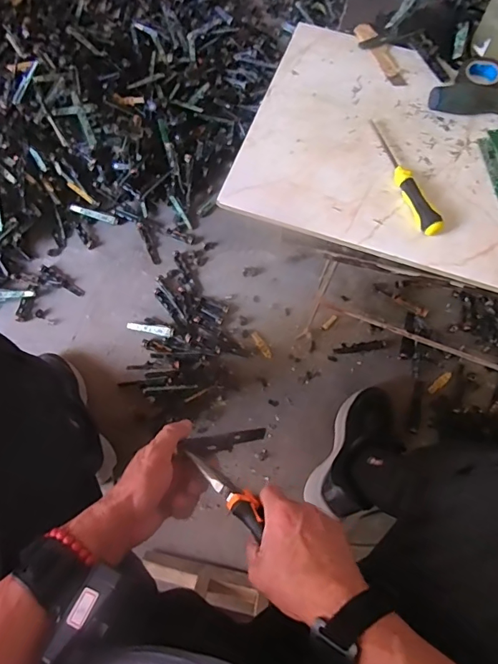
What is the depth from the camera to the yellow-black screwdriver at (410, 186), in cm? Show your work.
Edges: (369, 121), (442, 229)
Actual span parallel to the image plane ≈ 14.1 cm
Apparent span = sqrt((442 - 369)^2 + (229 - 121)^2) = 130 px
Focal length ≈ 450 px
Depth = focal length * actual span / apparent span = 450 * 14.1 / 130 = 48.8 cm
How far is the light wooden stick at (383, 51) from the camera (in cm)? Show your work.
Edges: (358, 24), (405, 85)
Actual span parallel to the image plane ≈ 9.6 cm
Apparent span = sqrt((405 - 358)^2 + (85 - 24)^2) = 77 px
Depth = focal length * actual span / apparent span = 450 * 9.6 / 77 = 56.1 cm
